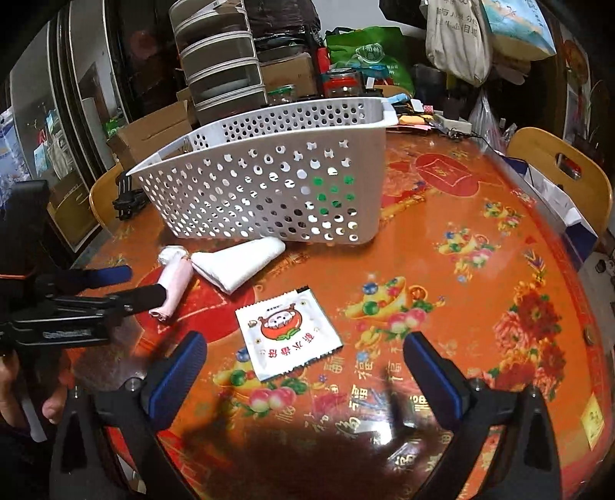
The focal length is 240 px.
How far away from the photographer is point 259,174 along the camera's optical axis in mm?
178

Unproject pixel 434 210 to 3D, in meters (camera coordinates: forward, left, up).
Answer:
(0.259, -0.163, 0.066)

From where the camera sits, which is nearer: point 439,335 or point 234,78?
point 439,335

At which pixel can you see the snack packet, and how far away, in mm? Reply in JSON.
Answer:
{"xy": [288, 335], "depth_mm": 167}

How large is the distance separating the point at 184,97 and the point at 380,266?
4.289 feet

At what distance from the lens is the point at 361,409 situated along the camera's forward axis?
0.130 m

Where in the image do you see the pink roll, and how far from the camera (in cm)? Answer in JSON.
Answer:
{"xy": [173, 289], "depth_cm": 20.5}

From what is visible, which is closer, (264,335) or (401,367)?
(401,367)

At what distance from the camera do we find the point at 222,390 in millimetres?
154

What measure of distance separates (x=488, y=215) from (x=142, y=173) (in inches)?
16.91

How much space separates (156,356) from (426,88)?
1311 mm

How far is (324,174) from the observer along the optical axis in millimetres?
167

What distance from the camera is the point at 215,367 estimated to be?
0.169m

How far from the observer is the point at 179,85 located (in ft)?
2.862

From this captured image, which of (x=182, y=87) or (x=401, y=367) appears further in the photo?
(x=182, y=87)

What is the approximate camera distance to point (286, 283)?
0.219 meters

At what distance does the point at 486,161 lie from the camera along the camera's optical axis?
1.169ft

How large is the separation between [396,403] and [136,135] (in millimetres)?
683

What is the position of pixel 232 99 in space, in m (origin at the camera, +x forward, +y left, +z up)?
(0.541, 0.211, 0.480)
